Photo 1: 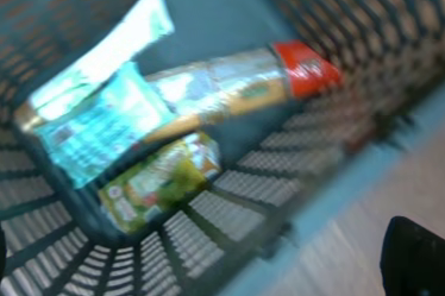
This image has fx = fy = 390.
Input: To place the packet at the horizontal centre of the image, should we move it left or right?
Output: right
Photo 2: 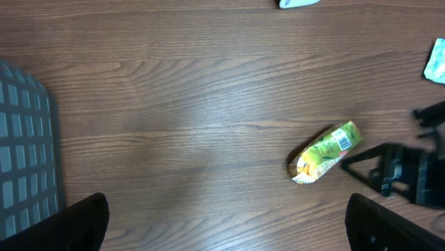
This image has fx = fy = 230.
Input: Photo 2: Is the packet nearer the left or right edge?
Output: right
